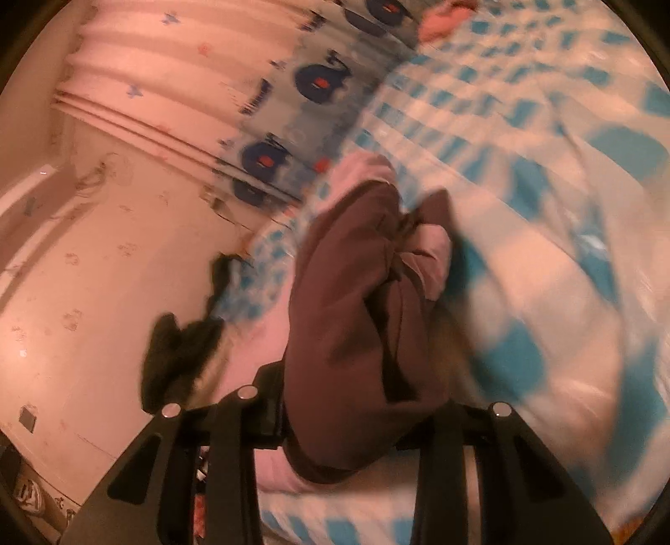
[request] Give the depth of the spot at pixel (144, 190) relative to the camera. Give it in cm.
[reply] 129.1
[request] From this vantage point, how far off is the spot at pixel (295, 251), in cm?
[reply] 100.8
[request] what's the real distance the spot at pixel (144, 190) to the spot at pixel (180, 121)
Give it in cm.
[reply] 66.7
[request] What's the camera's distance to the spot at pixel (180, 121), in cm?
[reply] 90.9
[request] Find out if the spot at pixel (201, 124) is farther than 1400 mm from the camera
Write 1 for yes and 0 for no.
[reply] 0
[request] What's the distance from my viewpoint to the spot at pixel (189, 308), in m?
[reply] 1.182
